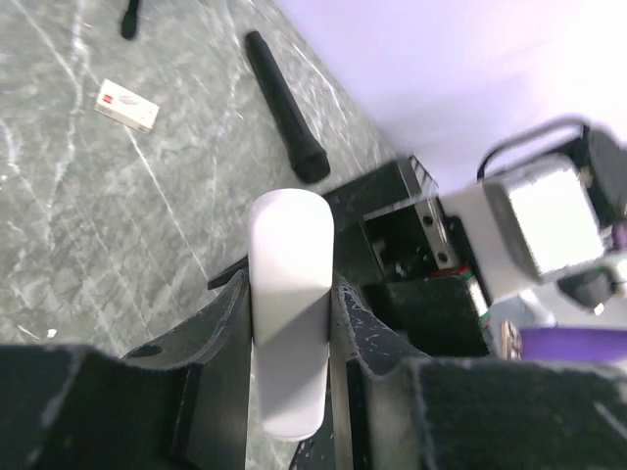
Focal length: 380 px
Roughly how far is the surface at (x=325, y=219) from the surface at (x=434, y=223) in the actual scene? Approx. 8.8 centimeters
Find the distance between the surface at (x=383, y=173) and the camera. Approx. 17.7 centimeters
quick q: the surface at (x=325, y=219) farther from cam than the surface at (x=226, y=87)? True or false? False
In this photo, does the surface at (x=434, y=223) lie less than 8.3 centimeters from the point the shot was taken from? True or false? False
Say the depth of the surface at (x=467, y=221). Approx. 18.3 centimeters
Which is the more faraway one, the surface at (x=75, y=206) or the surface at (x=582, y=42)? The surface at (x=582, y=42)
